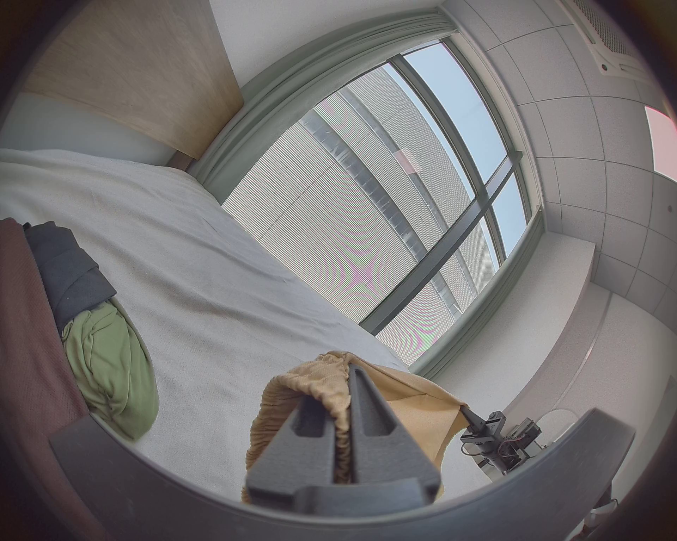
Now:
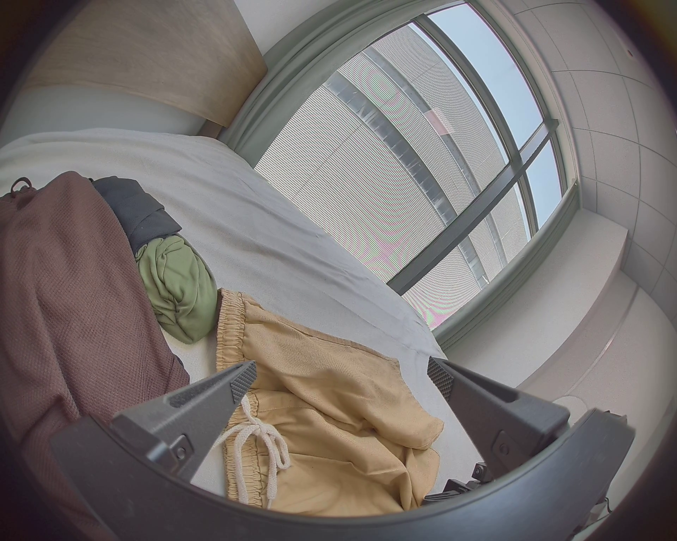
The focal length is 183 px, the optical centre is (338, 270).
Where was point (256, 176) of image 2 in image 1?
[223, 213]
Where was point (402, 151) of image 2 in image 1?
[372, 189]
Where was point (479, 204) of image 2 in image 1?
[448, 240]
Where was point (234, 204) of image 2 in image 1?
[190, 250]
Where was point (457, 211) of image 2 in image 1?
[426, 247]
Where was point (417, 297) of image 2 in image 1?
[392, 334]
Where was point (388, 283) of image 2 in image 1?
[362, 323]
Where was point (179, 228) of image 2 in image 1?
[113, 293]
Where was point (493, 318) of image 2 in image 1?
[470, 347]
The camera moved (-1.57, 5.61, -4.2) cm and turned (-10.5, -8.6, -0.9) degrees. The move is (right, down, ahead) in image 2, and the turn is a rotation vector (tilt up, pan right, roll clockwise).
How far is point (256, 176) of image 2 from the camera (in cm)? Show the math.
Same point in image 1: (223, 213)
Lens distortion: too large to triangulate
Estimated depth ≈ 80.9 cm
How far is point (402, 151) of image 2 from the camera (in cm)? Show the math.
Same point in image 1: (372, 189)
Lens distortion: too large to triangulate
Estimated depth ≈ 103.9 cm
